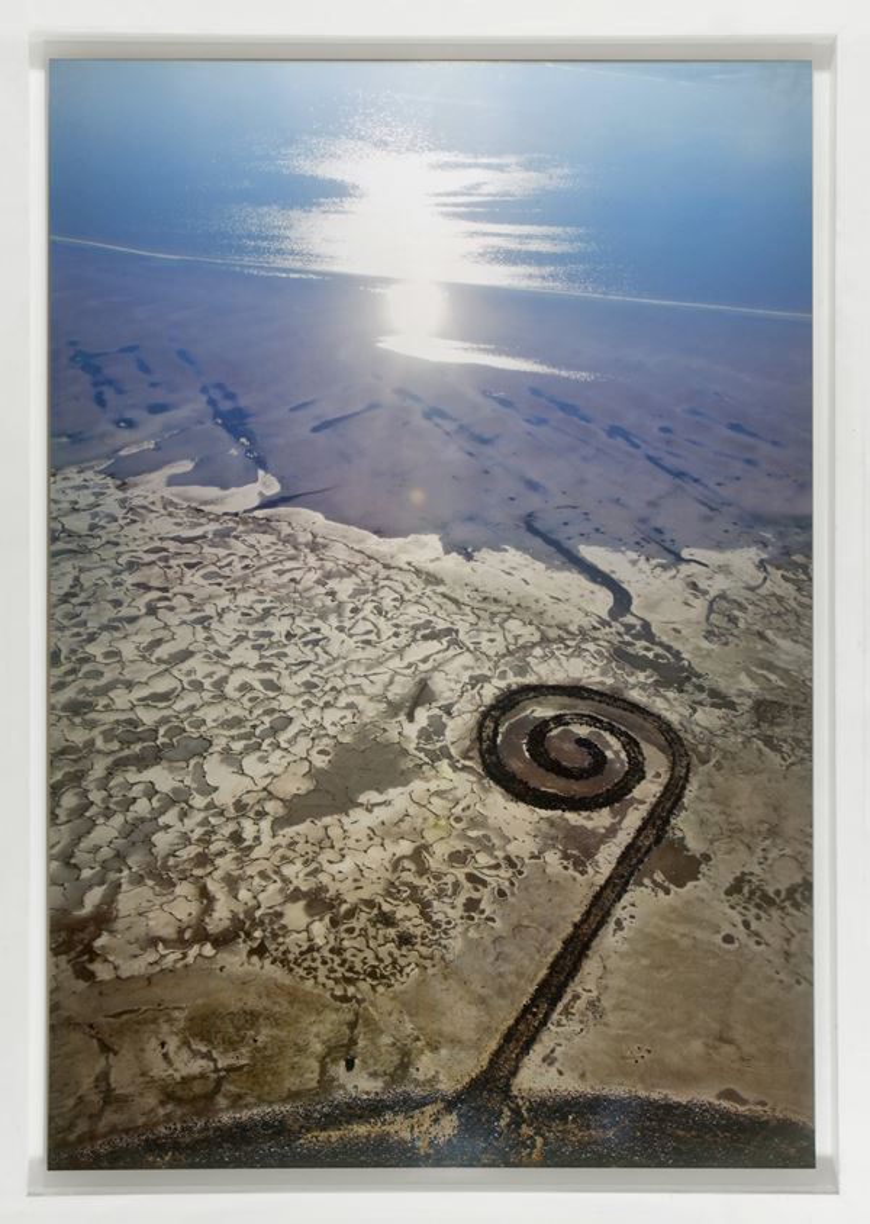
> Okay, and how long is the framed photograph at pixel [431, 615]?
approximately 1.78 m
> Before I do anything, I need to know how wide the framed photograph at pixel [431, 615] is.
approximately 1.21 m
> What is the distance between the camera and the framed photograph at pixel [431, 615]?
approximately 1.94 m
